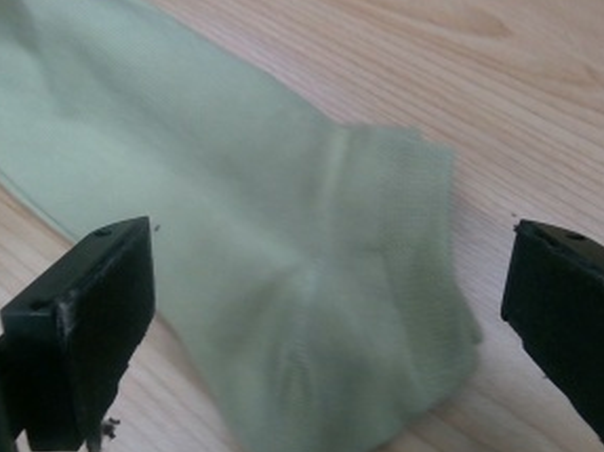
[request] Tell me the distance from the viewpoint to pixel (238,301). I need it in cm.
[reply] 13.7
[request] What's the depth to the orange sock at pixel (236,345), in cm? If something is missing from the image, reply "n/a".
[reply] n/a
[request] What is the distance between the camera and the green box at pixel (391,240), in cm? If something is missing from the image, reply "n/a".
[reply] n/a
